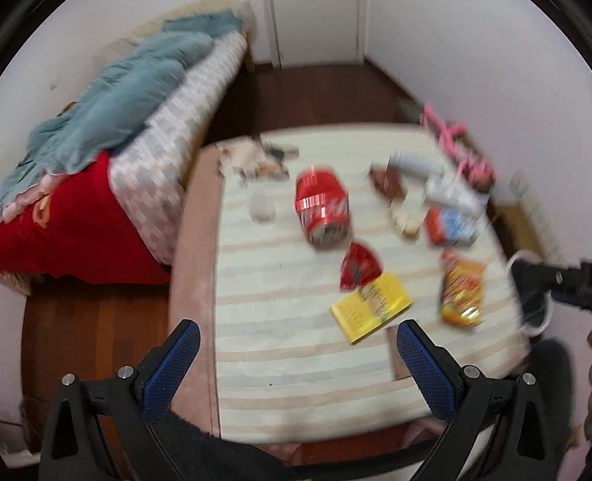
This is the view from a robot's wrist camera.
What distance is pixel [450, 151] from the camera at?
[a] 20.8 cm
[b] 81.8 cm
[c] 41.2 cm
[b] 81.8 cm
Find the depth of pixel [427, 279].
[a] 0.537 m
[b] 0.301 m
[b] 0.301 m
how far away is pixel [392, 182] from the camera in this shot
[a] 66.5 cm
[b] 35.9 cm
[b] 35.9 cm
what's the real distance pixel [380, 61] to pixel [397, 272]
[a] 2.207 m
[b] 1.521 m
[a] 2.207 m
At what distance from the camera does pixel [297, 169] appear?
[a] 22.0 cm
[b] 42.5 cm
[b] 42.5 cm
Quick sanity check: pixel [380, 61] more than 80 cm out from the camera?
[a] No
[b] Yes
[b] Yes
